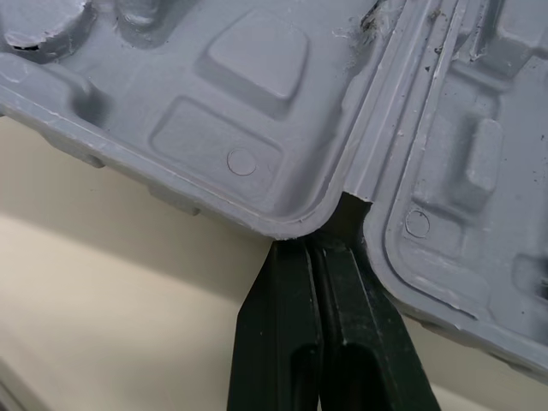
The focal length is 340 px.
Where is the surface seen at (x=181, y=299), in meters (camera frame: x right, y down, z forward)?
(-0.026, 0.026, 0.093)

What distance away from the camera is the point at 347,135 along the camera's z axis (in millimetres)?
82

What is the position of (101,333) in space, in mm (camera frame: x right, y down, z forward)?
(-46, 34, 89)

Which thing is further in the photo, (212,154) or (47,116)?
(212,154)

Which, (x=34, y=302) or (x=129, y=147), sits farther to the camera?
(x=34, y=302)

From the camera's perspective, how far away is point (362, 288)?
0.066m

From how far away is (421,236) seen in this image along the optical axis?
0.295 ft

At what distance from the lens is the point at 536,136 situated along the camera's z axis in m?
0.110

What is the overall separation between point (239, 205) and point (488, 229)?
0.244ft

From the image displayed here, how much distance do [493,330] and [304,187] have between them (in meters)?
0.051

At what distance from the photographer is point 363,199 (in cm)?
7.5

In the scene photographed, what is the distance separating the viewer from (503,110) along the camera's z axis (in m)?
0.111

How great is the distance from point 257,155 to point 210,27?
0.135ft

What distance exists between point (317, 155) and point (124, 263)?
0.061m

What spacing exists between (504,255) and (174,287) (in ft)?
0.308

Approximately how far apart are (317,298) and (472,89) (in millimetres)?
92

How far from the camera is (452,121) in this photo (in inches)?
4.14

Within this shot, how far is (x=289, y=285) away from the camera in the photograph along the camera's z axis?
63 mm

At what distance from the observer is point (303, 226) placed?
0.069 m

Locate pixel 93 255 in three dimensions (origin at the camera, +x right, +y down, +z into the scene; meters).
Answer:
(-0.050, 0.014, 0.094)
